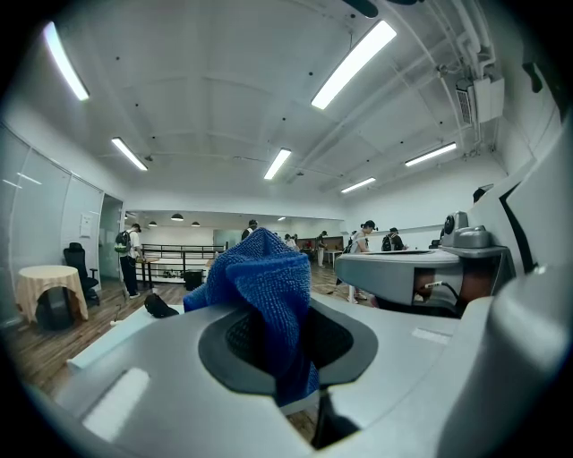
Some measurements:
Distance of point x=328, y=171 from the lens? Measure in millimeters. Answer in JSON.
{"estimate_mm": 3932}

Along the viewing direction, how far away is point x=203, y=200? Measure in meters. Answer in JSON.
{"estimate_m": 3.486}

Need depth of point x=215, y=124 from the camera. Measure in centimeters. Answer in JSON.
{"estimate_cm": 221.1}

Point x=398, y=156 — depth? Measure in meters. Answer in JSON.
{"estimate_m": 2.813}

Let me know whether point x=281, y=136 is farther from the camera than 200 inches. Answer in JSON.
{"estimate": false}

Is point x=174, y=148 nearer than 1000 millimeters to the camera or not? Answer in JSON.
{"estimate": false}

